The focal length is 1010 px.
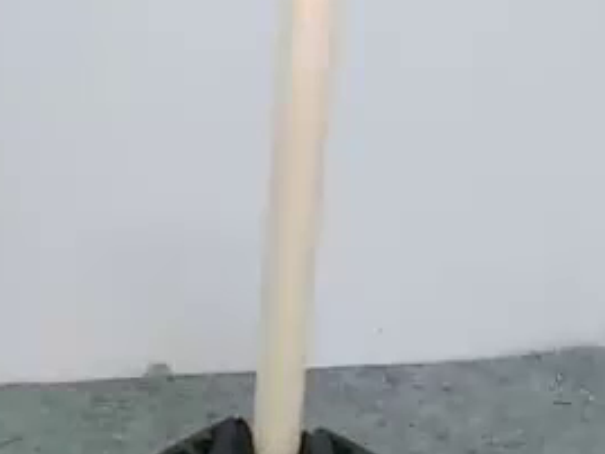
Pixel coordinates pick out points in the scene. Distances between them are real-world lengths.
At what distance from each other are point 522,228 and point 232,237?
0.17 metres

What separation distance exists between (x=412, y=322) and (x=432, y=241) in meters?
0.05

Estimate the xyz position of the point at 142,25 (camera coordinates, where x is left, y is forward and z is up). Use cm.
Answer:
(6.7, 43.6, 8.5)

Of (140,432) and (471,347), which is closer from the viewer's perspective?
(140,432)

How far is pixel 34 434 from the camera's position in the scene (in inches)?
18.31

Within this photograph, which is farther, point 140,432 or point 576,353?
point 576,353

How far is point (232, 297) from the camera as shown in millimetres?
528

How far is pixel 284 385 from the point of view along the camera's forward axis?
126mm

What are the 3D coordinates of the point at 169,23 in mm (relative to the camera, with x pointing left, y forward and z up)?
(57, 439, 87)

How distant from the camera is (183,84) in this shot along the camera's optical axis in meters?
0.46

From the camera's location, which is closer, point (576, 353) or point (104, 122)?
point (104, 122)

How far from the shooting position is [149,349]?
527mm

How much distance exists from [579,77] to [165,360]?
0.849ft

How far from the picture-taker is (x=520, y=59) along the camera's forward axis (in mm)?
496

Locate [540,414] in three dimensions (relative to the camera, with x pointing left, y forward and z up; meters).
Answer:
(-0.129, 0.542, -0.102)

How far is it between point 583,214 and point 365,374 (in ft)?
0.50

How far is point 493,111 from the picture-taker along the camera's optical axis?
51.0cm

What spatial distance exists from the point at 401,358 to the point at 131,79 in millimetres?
229

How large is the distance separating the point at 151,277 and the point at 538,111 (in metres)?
0.21

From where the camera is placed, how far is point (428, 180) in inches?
20.57

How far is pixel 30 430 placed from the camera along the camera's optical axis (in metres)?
0.47
